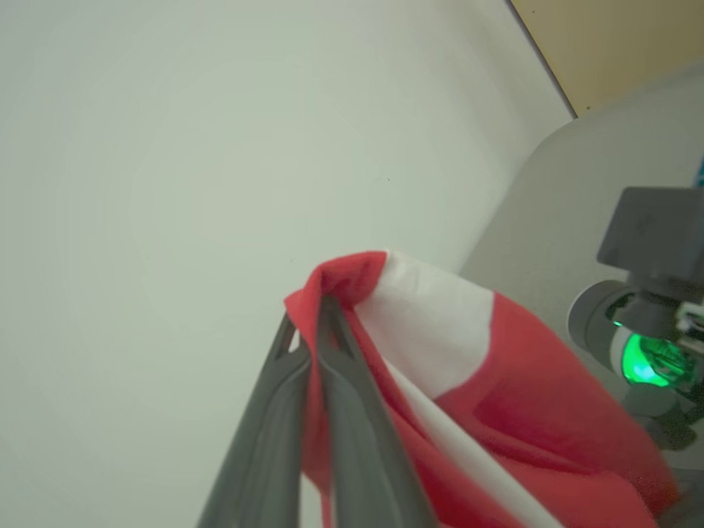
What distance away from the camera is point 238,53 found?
563 mm

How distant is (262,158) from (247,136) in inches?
1.61

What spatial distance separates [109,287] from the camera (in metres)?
0.405

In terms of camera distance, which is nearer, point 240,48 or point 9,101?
point 9,101

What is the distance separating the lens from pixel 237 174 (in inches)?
21.03

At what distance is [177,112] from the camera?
491 mm

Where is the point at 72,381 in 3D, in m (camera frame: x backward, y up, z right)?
(-0.367, -0.131, -0.308)

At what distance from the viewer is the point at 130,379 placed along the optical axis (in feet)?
1.325

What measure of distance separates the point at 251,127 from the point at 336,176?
0.562ft

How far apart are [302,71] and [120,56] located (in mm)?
299

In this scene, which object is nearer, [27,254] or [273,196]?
[27,254]

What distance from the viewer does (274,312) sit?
53.1 centimetres

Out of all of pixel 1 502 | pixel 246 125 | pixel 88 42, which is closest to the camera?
pixel 1 502

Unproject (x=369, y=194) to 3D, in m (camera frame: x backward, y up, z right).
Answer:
(-0.679, 0.130, 0.031)

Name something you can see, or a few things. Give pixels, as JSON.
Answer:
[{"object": "red garment", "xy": [510, 418]}]

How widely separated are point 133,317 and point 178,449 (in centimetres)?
17.0

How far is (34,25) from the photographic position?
0.385 m

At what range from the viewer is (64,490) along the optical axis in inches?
13.65
